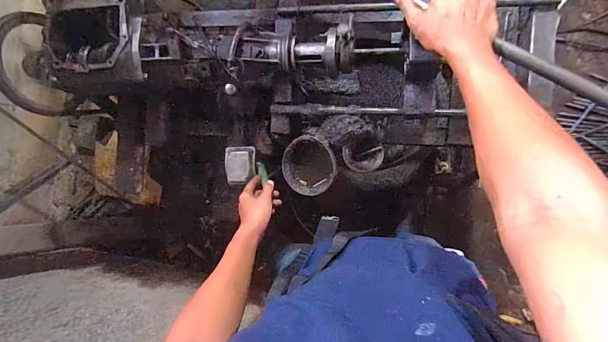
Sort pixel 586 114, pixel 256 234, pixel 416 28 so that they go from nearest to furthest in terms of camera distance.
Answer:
pixel 416 28 < pixel 256 234 < pixel 586 114

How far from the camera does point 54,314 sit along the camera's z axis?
1013 millimetres

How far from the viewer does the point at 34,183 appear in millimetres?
1459

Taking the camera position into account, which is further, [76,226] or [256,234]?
[76,226]

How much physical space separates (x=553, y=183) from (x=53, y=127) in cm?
180.1

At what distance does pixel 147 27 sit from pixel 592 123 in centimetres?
139.5

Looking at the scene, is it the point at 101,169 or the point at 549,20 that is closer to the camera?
the point at 549,20

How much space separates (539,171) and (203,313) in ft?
1.30

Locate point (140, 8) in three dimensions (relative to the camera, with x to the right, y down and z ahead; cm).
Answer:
(-32.8, -32.5, 68.2)

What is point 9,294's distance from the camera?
1.08 meters

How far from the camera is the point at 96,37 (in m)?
0.72

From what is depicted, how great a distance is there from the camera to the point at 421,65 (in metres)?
0.62

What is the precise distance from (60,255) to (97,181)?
33.7 cm

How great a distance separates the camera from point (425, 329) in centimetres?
27.9

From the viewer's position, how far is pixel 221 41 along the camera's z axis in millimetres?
647

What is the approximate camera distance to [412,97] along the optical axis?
639mm

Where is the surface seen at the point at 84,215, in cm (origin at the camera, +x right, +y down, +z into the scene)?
(-104.3, 21.1, 162.0)

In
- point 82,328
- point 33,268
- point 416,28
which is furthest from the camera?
point 33,268

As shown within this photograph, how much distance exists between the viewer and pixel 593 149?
1.19 m

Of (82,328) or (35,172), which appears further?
(35,172)

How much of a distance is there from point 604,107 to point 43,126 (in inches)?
84.69

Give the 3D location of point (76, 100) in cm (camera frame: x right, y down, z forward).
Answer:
(-57.0, -17.7, 85.5)

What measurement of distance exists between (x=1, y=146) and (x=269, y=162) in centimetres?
119.5
